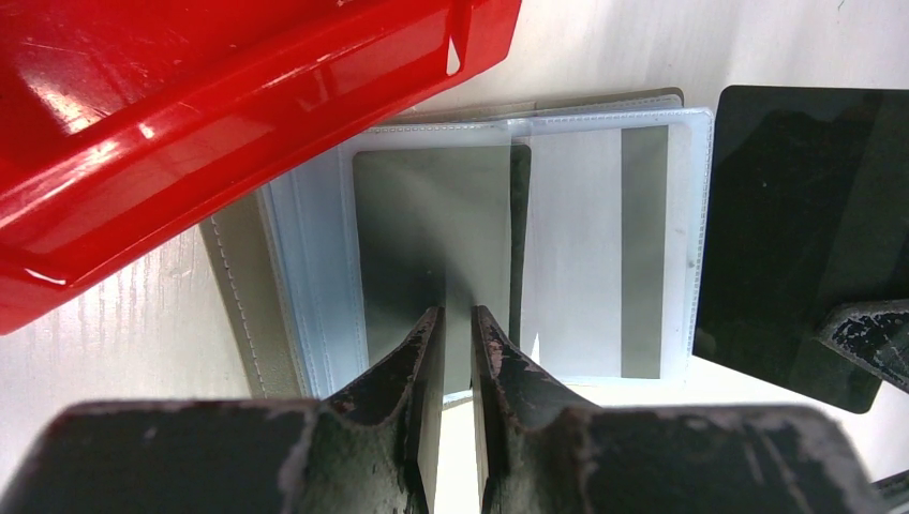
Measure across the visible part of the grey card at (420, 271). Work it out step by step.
Actual span ≈ 4.7 cm
Edge pixels: (361, 274), (509, 268)
Apparent span = √((509 − 361)² + (274 − 268)²) = 148 px
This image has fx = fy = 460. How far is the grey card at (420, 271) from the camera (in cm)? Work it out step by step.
Distance from the camera = focal length × actual span / apparent span = 460 × 4.7 / 148 = 14.6 cm
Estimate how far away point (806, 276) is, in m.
0.127
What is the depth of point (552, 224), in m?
0.152
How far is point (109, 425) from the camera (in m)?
0.033
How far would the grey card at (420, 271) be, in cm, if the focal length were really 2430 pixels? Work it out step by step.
Distance from the camera = focal length × actual span / apparent span = 2430 × 4.7 / 148 = 77.2 cm
